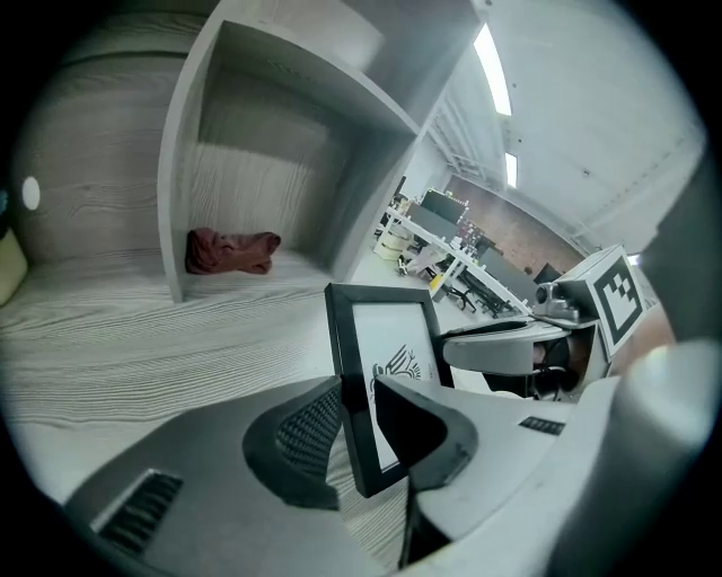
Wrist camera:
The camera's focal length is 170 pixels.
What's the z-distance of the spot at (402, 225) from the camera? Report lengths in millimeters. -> Roughly 2628 millimeters from the viewpoint.
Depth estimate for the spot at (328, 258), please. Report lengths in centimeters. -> It's roughly 34.4 centimeters from the lens.
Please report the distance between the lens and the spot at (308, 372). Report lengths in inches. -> 6.4 inches, roughly.
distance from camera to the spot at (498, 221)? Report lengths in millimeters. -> 3590 millimeters from the camera.
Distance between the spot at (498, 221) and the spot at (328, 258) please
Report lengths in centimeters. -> My estimate is 522.1 centimeters.
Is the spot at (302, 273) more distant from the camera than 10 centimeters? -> Yes.
